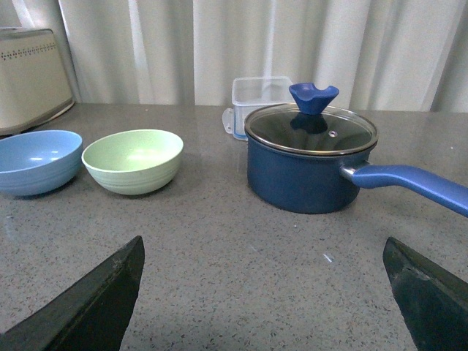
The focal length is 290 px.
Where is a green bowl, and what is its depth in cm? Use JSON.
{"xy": [130, 162], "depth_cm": 44.6}
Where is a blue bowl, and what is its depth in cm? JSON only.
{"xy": [28, 160], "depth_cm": 44.0}
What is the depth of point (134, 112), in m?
0.699
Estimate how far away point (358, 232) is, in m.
0.334
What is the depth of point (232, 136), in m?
0.575
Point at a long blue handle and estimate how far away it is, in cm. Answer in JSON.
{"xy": [444, 191], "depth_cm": 23.9}
